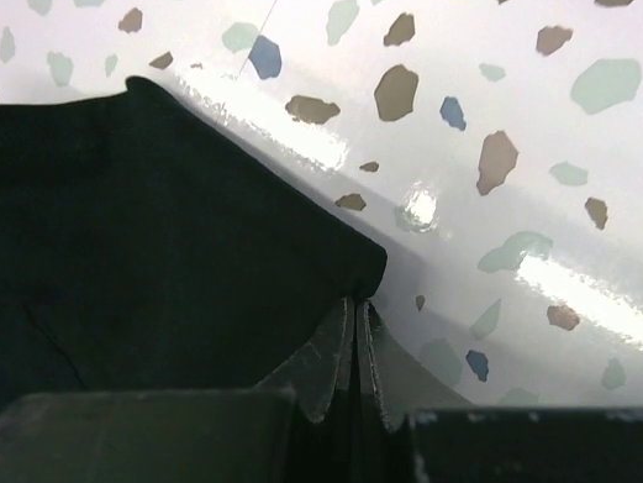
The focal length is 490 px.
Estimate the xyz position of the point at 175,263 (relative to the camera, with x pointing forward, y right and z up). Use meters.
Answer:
(0.186, -0.054, -0.008)

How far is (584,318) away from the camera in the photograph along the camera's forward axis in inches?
5.90

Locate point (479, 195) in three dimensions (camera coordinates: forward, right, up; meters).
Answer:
(0.158, 0.052, 0.015)

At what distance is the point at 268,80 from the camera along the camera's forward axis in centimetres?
17.8

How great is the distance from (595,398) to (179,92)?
0.599 feet

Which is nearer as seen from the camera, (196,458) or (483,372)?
(196,458)

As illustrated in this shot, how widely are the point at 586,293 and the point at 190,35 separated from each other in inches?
6.58

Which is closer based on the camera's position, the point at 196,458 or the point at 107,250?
the point at 196,458

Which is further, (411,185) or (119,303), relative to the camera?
(119,303)

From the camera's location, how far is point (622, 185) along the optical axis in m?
0.14

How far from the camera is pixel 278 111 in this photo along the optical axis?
0.581 ft

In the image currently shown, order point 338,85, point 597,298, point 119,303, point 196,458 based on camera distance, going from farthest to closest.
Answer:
point 119,303 > point 338,85 > point 597,298 > point 196,458

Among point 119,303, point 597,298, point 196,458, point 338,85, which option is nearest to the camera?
point 196,458

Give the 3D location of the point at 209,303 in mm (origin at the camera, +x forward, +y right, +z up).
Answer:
(181, -41, -23)

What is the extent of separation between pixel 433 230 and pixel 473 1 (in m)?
0.08

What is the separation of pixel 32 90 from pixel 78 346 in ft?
0.35

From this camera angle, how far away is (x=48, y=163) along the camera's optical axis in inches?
7.65

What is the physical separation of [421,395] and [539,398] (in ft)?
0.33

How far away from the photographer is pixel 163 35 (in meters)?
0.19

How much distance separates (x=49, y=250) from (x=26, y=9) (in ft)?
0.32

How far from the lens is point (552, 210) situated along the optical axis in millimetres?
151

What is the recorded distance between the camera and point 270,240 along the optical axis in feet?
0.58

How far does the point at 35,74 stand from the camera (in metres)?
0.21
